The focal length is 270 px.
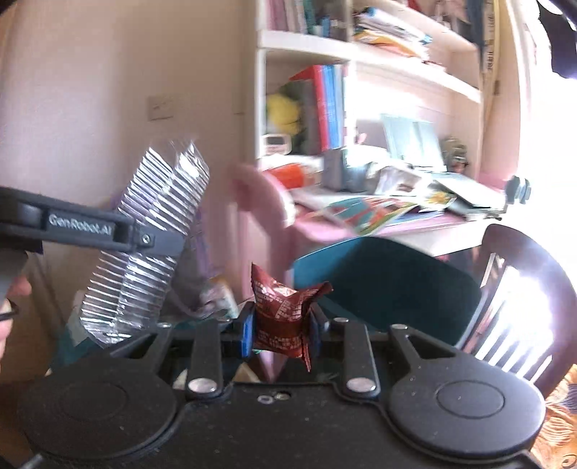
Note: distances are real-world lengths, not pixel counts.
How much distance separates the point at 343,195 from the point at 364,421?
0.56 meters

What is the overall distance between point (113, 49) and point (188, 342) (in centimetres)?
102.4

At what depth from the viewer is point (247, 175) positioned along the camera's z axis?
682 millimetres

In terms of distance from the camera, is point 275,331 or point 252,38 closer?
point 275,331

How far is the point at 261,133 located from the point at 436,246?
540mm

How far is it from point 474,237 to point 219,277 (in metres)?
0.88

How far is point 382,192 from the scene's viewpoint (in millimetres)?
572

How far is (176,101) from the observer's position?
0.75 metres

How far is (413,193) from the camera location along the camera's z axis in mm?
611

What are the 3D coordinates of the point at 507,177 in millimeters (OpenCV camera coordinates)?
(1090, -327, 938)

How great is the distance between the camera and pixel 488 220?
1.944 ft

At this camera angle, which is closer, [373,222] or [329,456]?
[329,456]

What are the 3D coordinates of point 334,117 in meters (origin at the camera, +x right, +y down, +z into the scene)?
(0.147, -0.373, 0.713)

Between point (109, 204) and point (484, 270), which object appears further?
point (109, 204)

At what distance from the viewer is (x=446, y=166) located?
1.07m

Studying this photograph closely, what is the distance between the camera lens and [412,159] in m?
0.91

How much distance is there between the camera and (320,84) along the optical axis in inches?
25.98

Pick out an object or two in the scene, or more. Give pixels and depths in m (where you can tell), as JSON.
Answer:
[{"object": "dark teal chair", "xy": [390, 281], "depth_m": 0.428}, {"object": "wooden slatted chair", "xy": [519, 296]}, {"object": "pink desk", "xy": [324, 229], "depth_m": 0.462}, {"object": "crumpled red snack wrapper", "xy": [281, 314], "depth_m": 0.120}]
